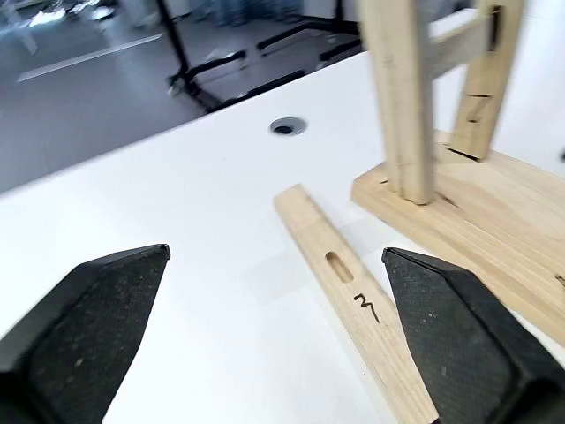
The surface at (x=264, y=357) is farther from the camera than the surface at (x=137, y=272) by 11.5 cm.
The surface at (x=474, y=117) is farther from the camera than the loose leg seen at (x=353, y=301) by 5.9 cm.
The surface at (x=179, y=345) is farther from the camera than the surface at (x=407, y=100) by 2.8 cm.
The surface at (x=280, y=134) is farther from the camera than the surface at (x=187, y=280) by 14.4 cm.
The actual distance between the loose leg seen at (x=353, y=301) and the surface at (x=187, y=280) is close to 14.5 cm.
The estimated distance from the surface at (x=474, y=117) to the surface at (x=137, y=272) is 30.1 cm.
